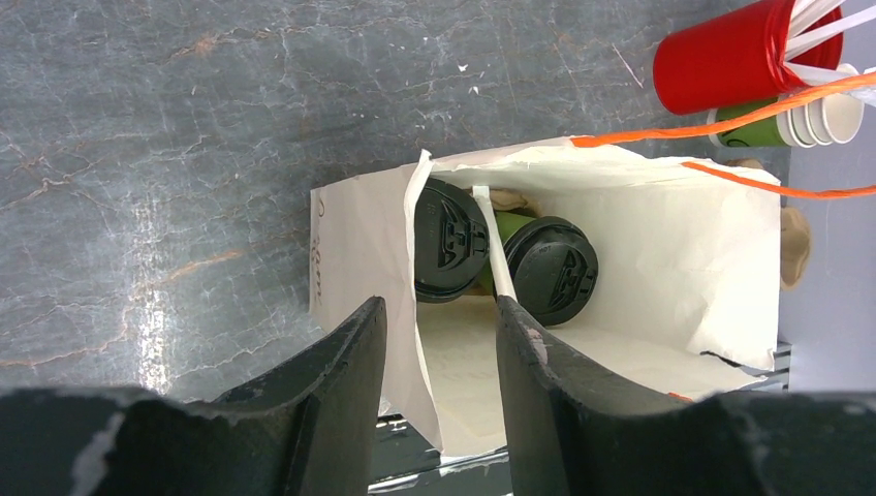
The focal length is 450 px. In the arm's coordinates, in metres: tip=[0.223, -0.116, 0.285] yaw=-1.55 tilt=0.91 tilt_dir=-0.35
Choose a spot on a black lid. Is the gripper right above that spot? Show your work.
Black lid: pixel (451, 238)
Spot straight below the gripper: (405, 292)
Offset right in the picture: about 0.073 m
Offset up in the picture: about 0.017 m
Picture right, in the arm's axes = (cos(yaw), sin(yaw)) = (cos(-1.55), sin(-1.55)) = (0.021, -1.000)
Picture up, in the arm's axes = (-sin(yaw), cos(yaw)) = (1.000, 0.021)
Move = offset right * picture right + offset up * picture up = 0.073 * (0.021, -1.000) + 0.017 * (1.000, 0.021) = (0.019, -0.073) m
Target = tip + move = (0.223, -0.116) + (0.019, -0.073) = (0.242, -0.189) m
Distance to move = sqrt(0.019^2 + (-0.073)^2) = 0.075 m
Lined up (within 0.02 m)? 0.075 >= 0.02, so no
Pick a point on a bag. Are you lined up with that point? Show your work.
Bag: pixel (680, 226)
Spot straight below the gripper: (405, 292)
Offset right in the picture: about 0.207 m
Offset up in the picture: about 0.025 m
Picture right, in the arm's axes = (cos(yaw), sin(yaw)) = (cos(-1.55), sin(-1.55)) = (0.021, -1.000)
Picture up, in the arm's axes = (-sin(yaw), cos(yaw)) = (1.000, 0.021)
Move = offset right * picture right + offset up * picture up = 0.207 * (0.021, -1.000) + 0.025 * (1.000, 0.021) = (0.029, -0.206) m
Target = tip + move = (0.223, -0.116) + (0.029, -0.206) = (0.252, -0.322) m
Distance to move = sqrt(0.029^2 + (-0.206)^2) = 0.208 m
Lined up (within 0.02 m)? 0.208 >= 0.02, so no
